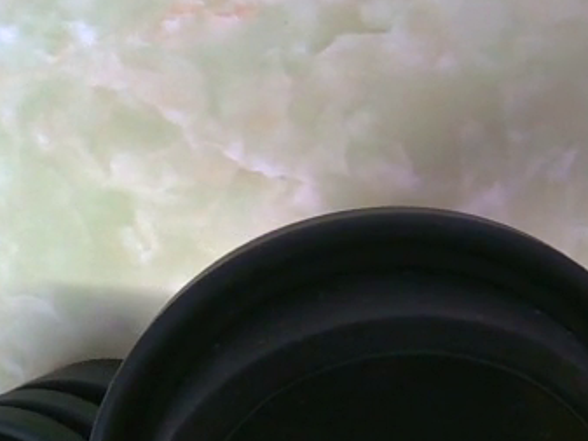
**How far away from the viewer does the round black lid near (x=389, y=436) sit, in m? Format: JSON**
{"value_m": 0.084}

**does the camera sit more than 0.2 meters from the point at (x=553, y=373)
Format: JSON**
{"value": false}

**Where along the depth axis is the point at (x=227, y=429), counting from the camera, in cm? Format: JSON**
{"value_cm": 8.0}

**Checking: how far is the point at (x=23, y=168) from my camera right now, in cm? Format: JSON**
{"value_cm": 27.0}

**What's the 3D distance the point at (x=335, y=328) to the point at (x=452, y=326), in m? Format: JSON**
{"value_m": 0.014}

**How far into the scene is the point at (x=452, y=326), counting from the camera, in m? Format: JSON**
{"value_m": 0.077}

